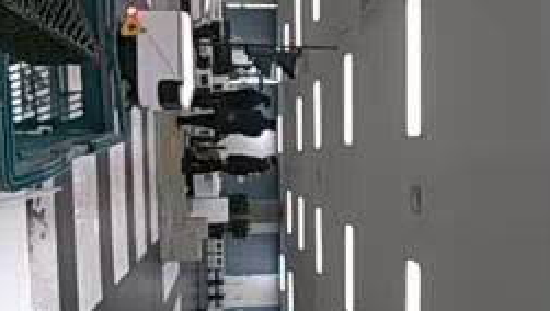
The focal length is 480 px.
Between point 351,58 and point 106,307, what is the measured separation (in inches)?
178.90

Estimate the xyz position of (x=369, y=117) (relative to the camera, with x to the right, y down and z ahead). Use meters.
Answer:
(1.134, -0.457, 5.811)

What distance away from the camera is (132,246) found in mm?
4677

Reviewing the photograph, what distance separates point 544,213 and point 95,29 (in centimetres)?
264.9

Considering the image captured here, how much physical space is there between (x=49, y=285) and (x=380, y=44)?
4.189 metres

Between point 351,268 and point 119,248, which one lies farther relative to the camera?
point 351,268

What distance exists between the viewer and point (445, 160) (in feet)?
12.320

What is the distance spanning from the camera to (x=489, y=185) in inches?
122.06

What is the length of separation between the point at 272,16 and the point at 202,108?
410.5 cm

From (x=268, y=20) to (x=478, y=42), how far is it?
9302 millimetres

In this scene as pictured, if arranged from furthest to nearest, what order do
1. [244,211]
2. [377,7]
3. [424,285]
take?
[244,211] > [377,7] > [424,285]

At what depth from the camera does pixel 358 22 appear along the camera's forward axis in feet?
20.516

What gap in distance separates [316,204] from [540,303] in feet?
21.038

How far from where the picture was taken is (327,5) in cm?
803.6

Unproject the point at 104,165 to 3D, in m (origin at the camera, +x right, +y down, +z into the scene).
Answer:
(-1.364, 0.081, 3.774)

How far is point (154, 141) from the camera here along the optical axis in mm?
6281

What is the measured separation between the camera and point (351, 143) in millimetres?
6573

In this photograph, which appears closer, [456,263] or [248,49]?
[456,263]

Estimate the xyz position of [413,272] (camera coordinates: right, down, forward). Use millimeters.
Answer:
(1286, 1097, 4379)

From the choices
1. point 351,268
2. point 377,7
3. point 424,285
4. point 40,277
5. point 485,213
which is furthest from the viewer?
point 351,268

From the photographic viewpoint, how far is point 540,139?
2610mm

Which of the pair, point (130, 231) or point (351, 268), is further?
point (351, 268)

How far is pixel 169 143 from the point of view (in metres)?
7.229
